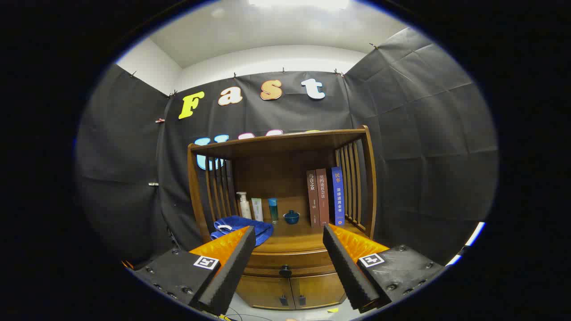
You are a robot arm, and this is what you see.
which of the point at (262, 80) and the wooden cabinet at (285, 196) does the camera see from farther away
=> The point at (262, 80)
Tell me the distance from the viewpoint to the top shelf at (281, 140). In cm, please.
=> Around 41.3 centimeters
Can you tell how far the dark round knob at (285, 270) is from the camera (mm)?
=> Around 337 millimeters
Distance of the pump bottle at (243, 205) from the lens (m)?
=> Around 0.635 meters
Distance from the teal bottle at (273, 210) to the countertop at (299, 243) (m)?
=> Around 0.241 meters
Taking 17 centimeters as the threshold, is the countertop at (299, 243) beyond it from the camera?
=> Yes
